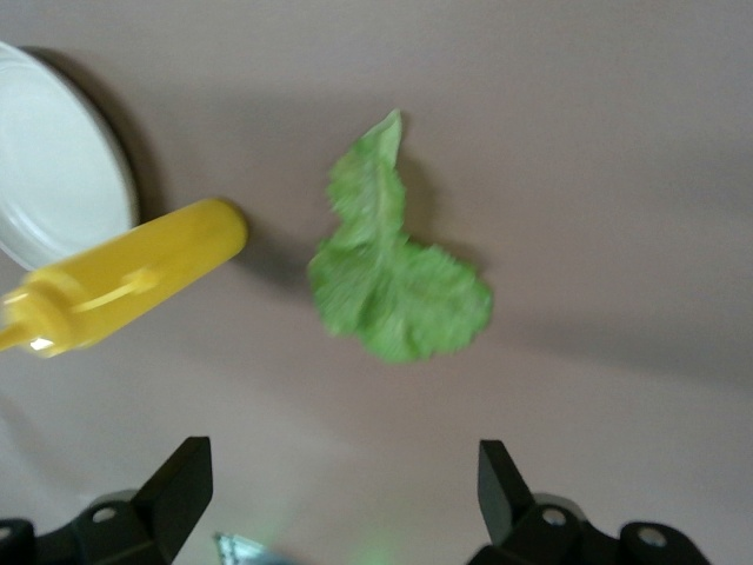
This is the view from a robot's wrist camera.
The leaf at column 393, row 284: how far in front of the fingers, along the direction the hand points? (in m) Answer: 0.15
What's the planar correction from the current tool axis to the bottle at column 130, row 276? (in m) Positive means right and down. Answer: (-0.13, -0.05)
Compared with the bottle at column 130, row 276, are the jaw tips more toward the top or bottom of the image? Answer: bottom
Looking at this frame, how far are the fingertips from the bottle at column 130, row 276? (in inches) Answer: 7
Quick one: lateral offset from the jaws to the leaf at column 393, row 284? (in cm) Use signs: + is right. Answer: +2
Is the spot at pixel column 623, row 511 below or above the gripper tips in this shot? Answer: below
